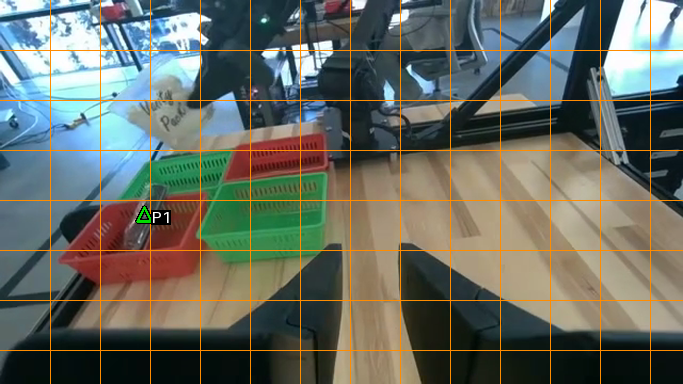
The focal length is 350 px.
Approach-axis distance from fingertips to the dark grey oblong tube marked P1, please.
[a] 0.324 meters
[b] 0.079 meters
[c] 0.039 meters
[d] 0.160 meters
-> a
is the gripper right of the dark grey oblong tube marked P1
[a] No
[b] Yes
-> b
